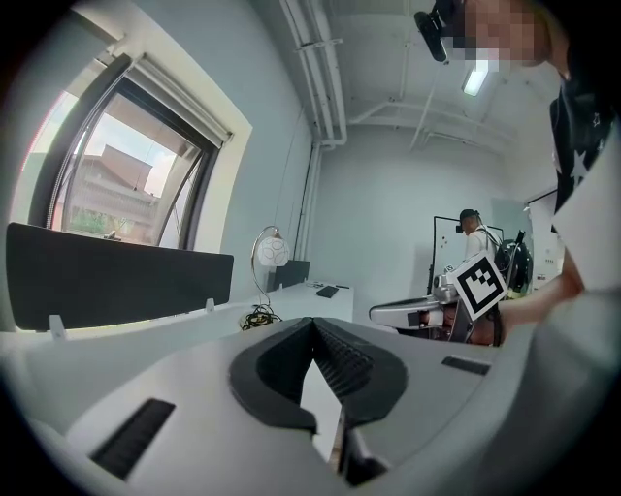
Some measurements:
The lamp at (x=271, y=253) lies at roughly 53 cm from the camera.
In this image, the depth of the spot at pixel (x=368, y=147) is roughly 197 cm.
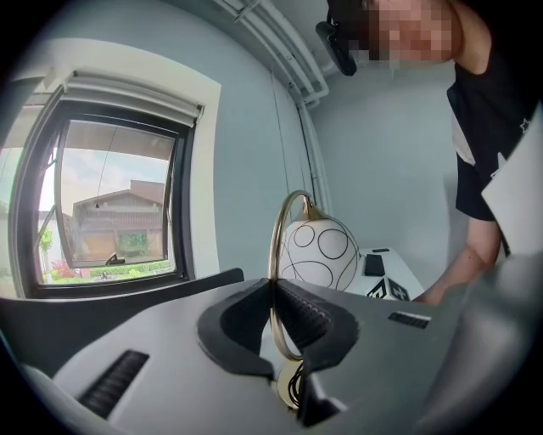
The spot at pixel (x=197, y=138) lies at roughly 50 cm from the camera.
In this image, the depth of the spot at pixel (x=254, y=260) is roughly 47 cm.
